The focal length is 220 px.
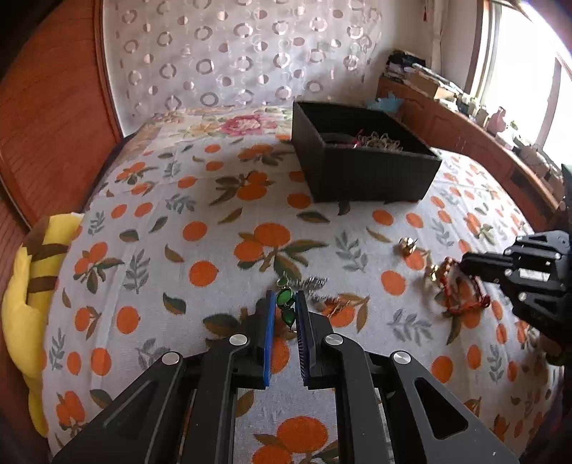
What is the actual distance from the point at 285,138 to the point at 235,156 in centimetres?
7.7

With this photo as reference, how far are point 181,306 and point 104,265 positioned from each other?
90mm

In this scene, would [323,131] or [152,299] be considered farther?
[323,131]

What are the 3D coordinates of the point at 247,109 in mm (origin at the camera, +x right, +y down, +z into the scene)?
(-212, -753, 1061)

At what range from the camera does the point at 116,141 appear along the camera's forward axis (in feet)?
2.582

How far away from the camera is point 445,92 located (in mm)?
1015

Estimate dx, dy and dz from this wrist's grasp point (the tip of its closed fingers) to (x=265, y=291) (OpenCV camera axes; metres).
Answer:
(-0.012, -0.003, 0.008)

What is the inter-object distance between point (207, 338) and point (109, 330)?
0.258ft

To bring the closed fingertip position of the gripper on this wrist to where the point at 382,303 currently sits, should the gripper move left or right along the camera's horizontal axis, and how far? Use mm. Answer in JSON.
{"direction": "right", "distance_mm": 66}

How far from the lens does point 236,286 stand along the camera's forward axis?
140 millimetres

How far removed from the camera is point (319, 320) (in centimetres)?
8.7

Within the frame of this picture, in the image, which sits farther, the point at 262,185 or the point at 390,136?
the point at 390,136

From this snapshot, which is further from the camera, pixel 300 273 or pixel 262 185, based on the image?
pixel 262 185

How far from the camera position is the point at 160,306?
4.97 inches

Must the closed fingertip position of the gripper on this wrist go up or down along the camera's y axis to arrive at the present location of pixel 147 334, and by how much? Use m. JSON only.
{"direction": "down", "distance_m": 0.025}

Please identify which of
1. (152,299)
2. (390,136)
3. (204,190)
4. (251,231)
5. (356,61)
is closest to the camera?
(152,299)

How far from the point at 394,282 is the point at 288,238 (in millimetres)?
87

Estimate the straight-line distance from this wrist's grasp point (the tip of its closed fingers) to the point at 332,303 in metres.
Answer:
0.031

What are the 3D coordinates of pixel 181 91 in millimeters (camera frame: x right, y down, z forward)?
(-893, -1305, 1402)

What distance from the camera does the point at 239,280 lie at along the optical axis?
0.469 ft

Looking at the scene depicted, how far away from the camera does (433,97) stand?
108.3 centimetres

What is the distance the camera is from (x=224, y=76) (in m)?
1.400

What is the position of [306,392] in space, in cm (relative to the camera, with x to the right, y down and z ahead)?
(1.2, 8.3, 10.1)

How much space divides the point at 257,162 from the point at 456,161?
361 millimetres

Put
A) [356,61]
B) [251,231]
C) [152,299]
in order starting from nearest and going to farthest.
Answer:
[152,299], [251,231], [356,61]

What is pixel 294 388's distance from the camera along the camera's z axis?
102mm
